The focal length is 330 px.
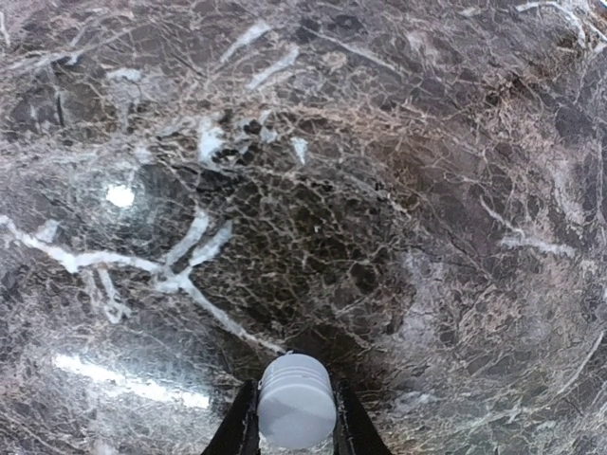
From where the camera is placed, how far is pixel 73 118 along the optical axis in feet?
0.338

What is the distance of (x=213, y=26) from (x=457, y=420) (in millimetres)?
184

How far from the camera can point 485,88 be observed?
0.354 feet

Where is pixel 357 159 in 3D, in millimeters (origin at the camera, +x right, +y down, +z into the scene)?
(21, -23, 106)

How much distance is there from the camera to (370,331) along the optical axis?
0.106m

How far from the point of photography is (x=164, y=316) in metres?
0.104

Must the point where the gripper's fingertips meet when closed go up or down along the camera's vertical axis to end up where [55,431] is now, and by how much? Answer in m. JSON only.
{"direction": "down", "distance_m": 0.042}

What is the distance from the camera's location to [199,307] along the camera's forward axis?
0.104m

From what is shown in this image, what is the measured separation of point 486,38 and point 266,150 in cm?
10.9

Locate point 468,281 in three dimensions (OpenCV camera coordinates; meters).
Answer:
(0.064, 0.019, 0.107)

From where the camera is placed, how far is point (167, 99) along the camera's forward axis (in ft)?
0.342

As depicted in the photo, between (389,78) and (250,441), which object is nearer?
(250,441)

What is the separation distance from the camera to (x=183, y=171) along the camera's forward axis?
10.4 cm

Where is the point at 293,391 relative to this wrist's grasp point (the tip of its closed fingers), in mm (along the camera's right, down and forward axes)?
(-1, -7, -13)

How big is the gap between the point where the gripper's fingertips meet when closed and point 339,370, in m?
0.019

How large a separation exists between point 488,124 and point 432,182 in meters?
0.037

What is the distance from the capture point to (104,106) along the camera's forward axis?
0.340ft

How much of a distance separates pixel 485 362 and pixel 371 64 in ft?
0.403

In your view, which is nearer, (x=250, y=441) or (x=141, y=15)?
(x=250, y=441)

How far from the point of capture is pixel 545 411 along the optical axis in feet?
0.354

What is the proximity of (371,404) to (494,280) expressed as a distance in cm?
6.6

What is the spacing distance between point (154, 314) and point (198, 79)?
0.085m

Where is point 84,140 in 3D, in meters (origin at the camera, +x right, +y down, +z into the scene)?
(-0.080, -0.033, 0.103)

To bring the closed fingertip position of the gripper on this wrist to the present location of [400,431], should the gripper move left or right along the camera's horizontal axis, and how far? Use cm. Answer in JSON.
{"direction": "right", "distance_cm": 4.1}
